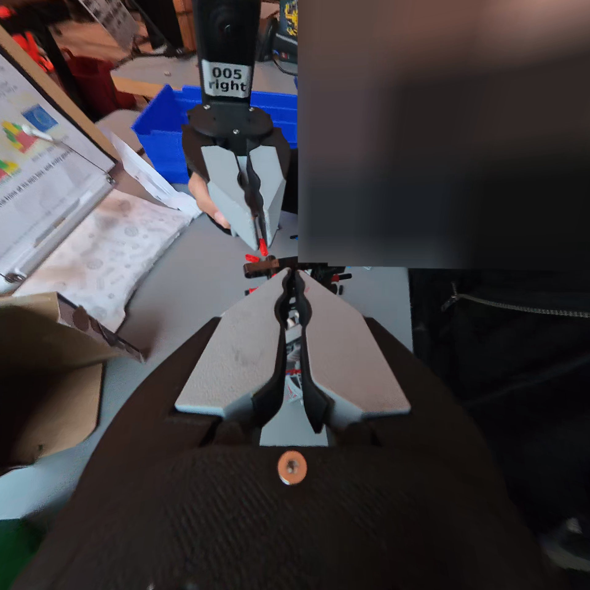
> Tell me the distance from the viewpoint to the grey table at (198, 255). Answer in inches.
15.7in
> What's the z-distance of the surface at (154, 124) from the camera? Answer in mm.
468mm
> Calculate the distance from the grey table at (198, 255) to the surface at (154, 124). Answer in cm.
28.9cm
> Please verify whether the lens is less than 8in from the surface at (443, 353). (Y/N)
N
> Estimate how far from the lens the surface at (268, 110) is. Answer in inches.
22.0in
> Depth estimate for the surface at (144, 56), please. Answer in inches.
27.0in
